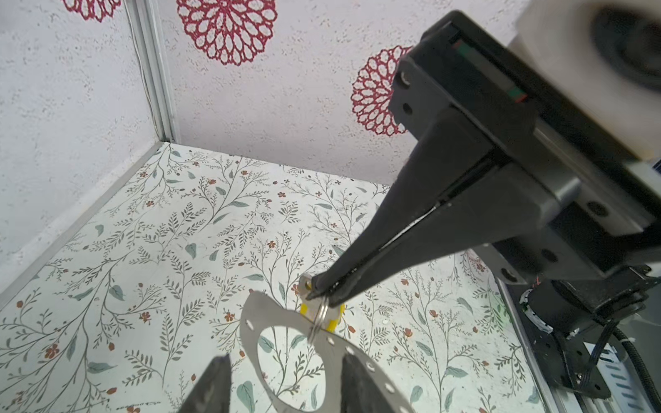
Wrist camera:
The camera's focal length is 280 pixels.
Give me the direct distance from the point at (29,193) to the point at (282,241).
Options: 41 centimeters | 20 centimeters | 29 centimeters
41 centimeters
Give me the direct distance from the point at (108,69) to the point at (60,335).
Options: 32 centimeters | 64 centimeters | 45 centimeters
45 centimeters
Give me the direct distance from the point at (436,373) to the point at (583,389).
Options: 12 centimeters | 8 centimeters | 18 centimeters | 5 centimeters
18 centimeters
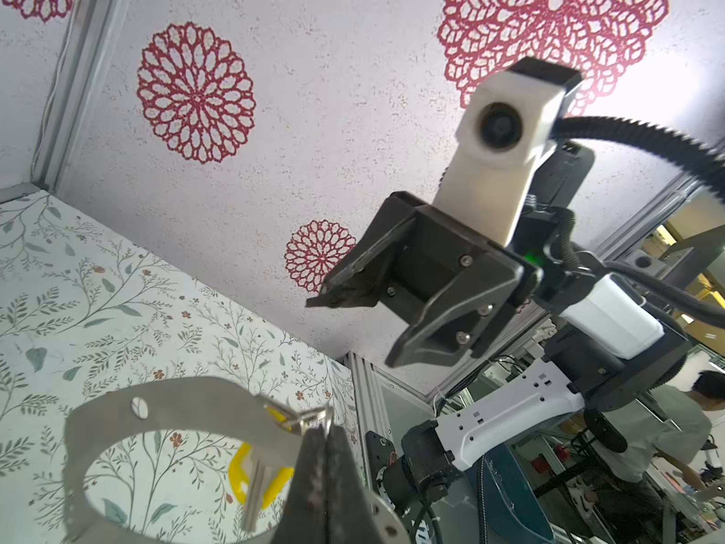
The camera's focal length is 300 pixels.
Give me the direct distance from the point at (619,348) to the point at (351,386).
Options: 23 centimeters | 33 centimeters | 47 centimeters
47 centimeters
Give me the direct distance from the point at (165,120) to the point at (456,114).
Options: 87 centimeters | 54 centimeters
54 centimeters
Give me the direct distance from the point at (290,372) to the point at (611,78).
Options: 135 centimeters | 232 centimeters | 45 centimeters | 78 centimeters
78 centimeters
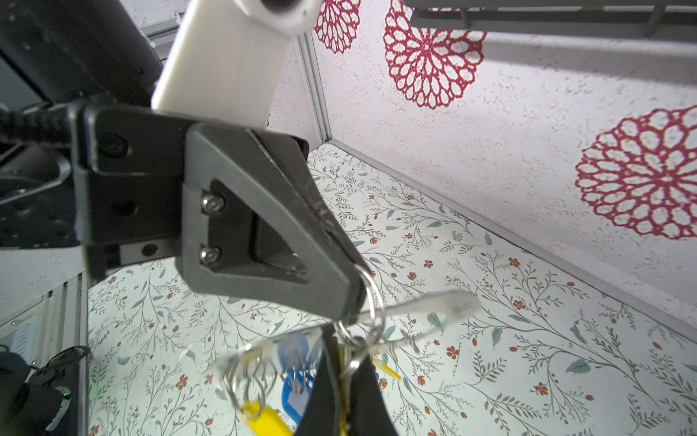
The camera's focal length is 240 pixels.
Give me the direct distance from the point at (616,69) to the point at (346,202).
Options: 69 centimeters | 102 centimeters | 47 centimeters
47 centimeters
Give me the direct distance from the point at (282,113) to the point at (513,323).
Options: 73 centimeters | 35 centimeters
73 centimeters
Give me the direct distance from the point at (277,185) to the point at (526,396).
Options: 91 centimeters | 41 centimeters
41 centimeters
